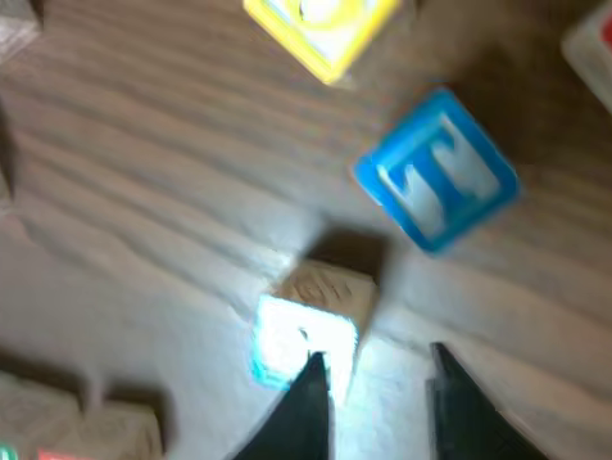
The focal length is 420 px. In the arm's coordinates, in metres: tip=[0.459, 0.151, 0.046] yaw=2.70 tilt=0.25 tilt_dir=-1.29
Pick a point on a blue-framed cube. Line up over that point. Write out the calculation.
Blue-framed cube: pixel (304, 337)
Spot straight below the gripper: (393, 293)
Offset right in the image: about -0.022 m
Offset up in the image: about -0.003 m
Image right, in the arm's axes = (cos(yaw), sin(yaw)) = (cos(2.70), sin(2.70)) = (-0.904, 0.427)
Image up, in the arm's axes = (-sin(yaw), cos(yaw)) = (-0.427, -0.904)
Move = offset right * image right + offset up * image up = -0.022 * (-0.904, 0.427) + (-0.003) * (-0.427, -0.904) = (0.021, -0.007) m
New position = tip + move = (0.459, 0.151) + (0.021, -0.007) = (0.480, 0.144) m
Distance to move = sqrt(0.021^2 + (-0.007)^2) = 0.022 m
Already lined up (within 0.02 m)? 0.022 >= 0.02, so no
